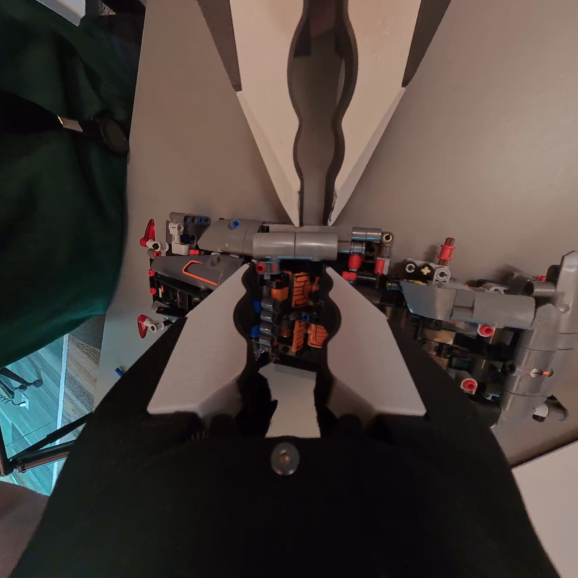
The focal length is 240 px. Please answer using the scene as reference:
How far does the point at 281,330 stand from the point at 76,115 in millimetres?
255

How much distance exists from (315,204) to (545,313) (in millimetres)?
141

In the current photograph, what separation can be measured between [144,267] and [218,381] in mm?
256

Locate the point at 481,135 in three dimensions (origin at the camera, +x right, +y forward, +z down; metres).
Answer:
(0.108, 0.138, -0.086)

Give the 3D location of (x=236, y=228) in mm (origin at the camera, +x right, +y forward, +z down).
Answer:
(-35, 162, -40)

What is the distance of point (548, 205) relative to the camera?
132 millimetres

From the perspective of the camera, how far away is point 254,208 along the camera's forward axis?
205 mm

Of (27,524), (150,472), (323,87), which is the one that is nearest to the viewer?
(150,472)

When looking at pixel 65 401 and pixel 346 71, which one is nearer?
pixel 346 71

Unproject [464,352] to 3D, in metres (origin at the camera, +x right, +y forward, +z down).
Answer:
(0.092, 0.128, 0.033)

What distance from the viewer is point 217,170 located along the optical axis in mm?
213

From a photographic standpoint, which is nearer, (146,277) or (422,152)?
(422,152)

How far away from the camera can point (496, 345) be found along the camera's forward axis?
4.90 inches

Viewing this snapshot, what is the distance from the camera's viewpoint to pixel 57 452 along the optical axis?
0.470 meters

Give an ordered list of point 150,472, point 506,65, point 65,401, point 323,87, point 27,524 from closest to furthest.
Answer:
point 150,472, point 506,65, point 323,87, point 27,524, point 65,401

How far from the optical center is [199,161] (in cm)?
21.9

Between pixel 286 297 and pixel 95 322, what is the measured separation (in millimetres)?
437

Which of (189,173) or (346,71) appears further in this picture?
(189,173)

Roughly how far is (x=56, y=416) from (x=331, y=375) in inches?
126.88

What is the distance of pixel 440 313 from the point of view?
0.385ft

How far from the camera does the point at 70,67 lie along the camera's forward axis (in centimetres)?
20.7

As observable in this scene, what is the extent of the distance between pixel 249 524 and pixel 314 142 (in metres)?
0.199

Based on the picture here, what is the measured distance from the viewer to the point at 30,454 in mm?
459
